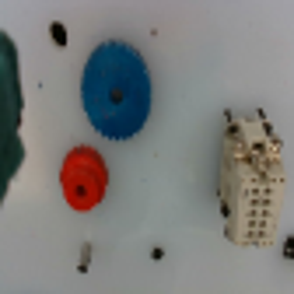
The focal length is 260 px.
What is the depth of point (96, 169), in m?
0.287
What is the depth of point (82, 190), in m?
0.293
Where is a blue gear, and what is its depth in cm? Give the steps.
Pixel: (117, 85)
Edges: (115, 43), (115, 138)
Apparent size = 138 - 43 = 95 px
Real size ~ 9.9 cm
Distance = focal length * real size / apparent size = 260 * 9.9 / 95 = 27.1 cm
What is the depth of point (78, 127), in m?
0.296
